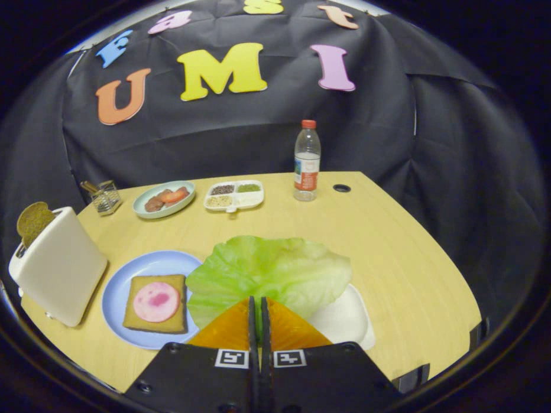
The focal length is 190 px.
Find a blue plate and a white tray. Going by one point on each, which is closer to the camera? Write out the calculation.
Blue plate: pixel (158, 262), depth ≈ 30.5 cm
White tray: pixel (245, 200), depth ≈ 49.7 cm
Compare the depths: 30.5 < 49.7
Closer: blue plate
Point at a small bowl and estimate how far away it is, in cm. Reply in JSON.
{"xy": [177, 184], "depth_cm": 59.0}
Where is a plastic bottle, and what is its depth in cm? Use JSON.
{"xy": [308, 142], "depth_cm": 40.6}
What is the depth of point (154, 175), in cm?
75.1
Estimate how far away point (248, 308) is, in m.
0.119
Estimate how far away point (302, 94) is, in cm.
60.4
